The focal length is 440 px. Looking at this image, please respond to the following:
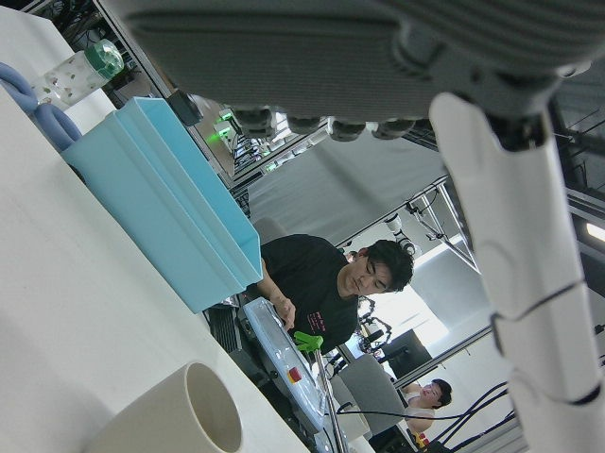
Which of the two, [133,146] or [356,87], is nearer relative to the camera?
[356,87]

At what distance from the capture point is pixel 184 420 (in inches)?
11.73

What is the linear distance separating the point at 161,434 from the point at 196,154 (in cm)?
61.8

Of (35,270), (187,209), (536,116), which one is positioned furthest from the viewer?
(187,209)

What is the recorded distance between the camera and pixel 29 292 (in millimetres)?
382

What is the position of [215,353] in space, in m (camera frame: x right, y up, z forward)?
(-0.135, -0.196, 0.665)

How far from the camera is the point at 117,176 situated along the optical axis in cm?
59.6

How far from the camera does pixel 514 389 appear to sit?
3.77 inches

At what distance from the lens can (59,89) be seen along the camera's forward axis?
0.655 m

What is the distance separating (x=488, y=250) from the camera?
8.4 centimetres

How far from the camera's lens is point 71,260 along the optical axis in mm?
463

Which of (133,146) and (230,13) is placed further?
(133,146)

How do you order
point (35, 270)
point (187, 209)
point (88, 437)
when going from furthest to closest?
point (187, 209) > point (35, 270) > point (88, 437)

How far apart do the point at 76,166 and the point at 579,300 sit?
0.626m

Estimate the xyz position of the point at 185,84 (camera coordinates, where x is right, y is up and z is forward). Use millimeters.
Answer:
(-24, 28, 89)

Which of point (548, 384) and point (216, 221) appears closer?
point (548, 384)

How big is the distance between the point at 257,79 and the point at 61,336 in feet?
1.266

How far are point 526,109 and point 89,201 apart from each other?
0.594 m

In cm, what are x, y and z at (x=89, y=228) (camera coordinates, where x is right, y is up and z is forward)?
(-26.2, -0.5, 53.4)

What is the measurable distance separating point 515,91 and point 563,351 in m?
0.051

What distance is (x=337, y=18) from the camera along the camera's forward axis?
0.072m

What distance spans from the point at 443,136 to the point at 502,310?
3.7 cm

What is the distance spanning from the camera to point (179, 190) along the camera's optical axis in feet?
2.036
